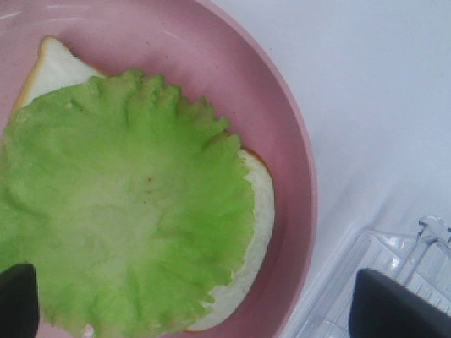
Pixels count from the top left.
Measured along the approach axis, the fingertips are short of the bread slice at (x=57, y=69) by 7.2 centimetres.
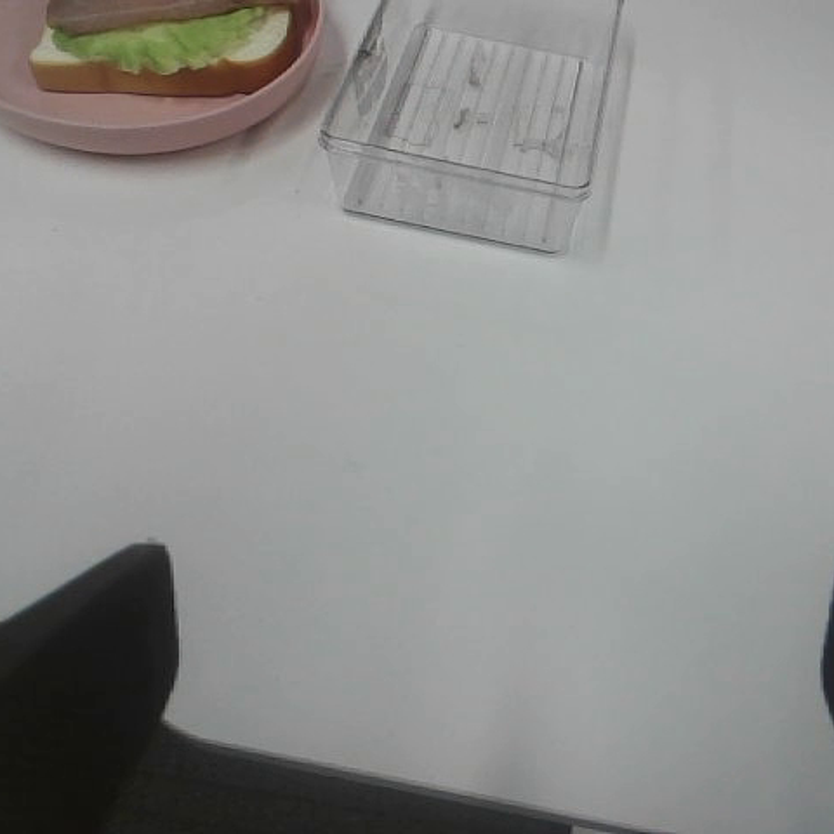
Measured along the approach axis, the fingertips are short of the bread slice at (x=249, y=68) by 40.2 centimetres.
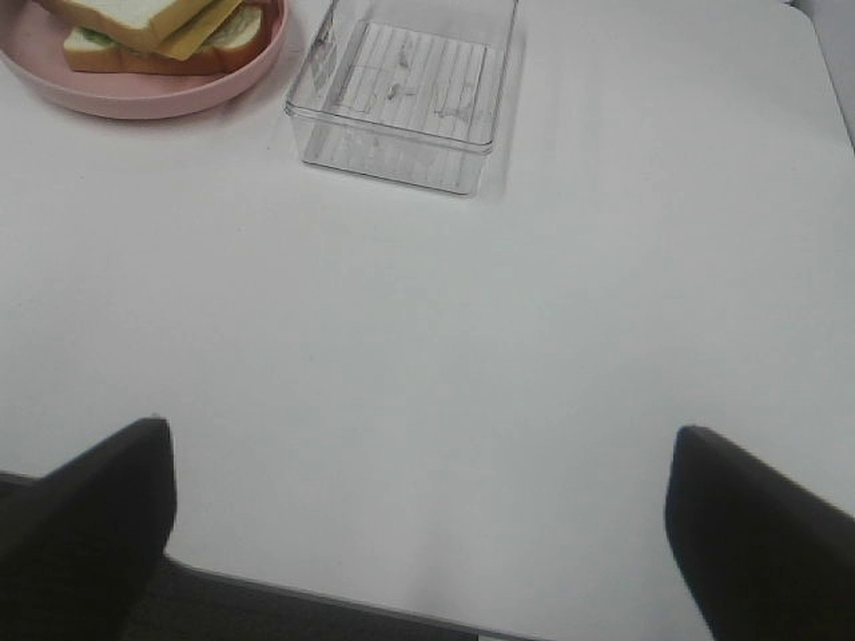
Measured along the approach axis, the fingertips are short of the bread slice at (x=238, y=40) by 41.1 centimetres.
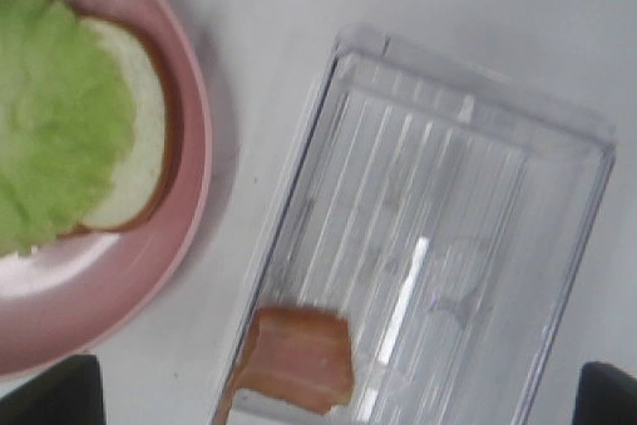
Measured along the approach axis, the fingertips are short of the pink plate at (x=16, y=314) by 15.0 centimetres.
